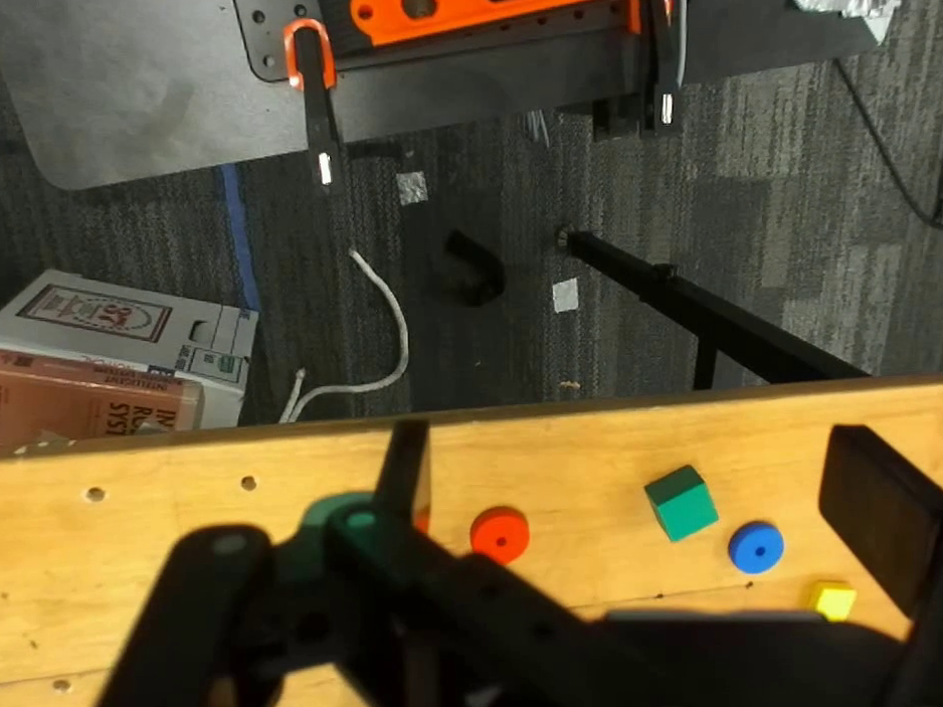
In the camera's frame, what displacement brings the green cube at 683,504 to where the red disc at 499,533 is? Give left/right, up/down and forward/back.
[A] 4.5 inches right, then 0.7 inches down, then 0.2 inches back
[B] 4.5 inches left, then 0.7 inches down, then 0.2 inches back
[B]
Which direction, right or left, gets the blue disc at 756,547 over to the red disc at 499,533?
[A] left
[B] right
[A]
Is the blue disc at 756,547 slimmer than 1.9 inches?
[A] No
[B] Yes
[B]
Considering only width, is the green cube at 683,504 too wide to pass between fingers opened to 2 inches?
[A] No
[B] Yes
[A]
